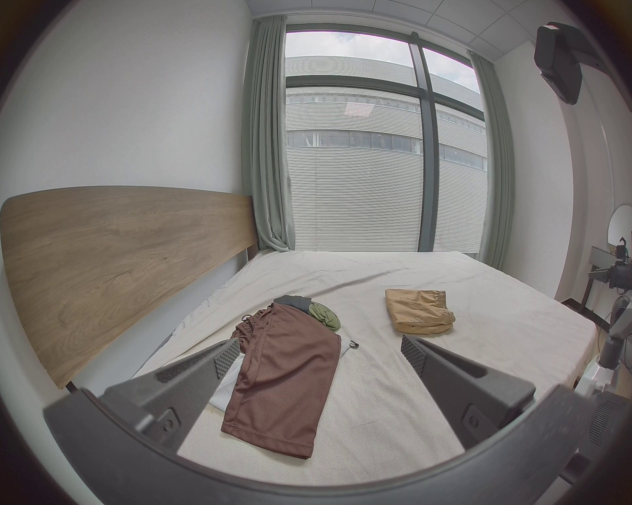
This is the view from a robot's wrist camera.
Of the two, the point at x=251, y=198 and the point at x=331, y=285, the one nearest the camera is the point at x=331, y=285.
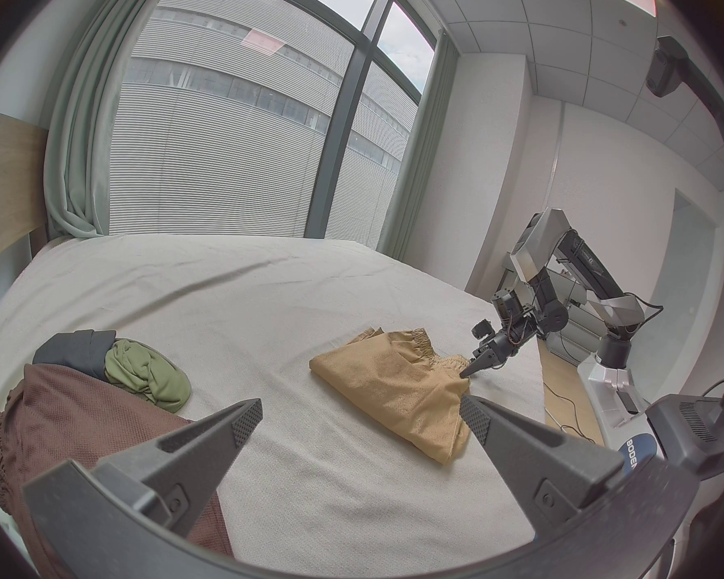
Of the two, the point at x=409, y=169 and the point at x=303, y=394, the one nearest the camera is the point at x=303, y=394.
